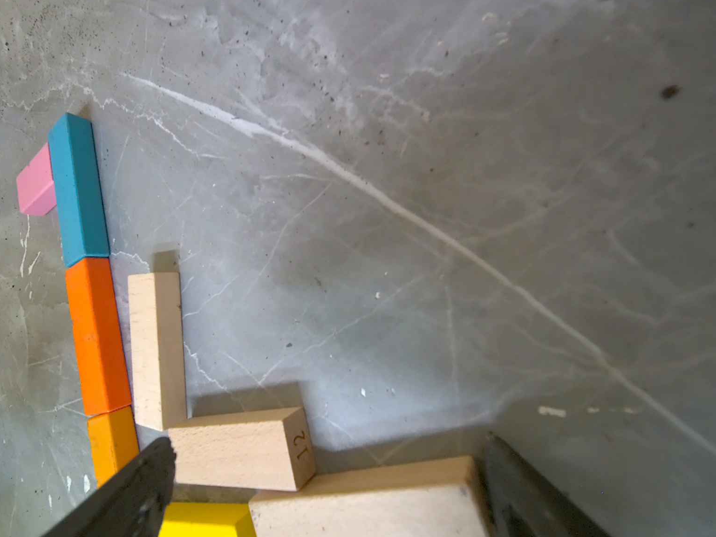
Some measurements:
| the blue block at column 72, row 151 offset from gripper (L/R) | 162 mm to the left |
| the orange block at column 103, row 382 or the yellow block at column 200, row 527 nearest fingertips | the yellow block |
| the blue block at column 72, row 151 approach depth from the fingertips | 151 mm |
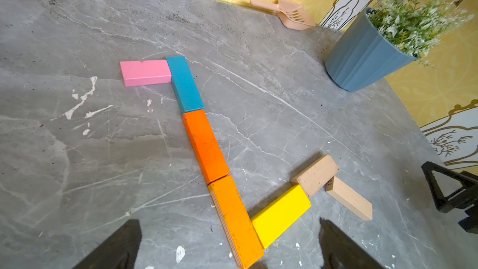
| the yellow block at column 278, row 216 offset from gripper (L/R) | 63 mm to the right |
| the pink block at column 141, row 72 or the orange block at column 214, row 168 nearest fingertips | the orange block |
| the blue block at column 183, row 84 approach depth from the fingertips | 193 mm |
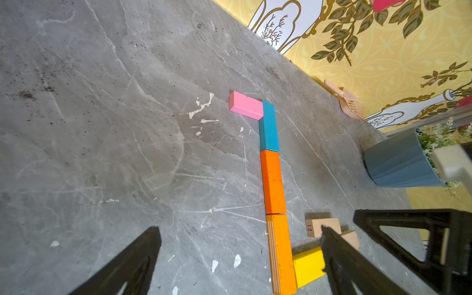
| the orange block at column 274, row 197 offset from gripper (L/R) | 54 mm to the right |
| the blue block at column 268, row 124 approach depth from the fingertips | 206 mm |
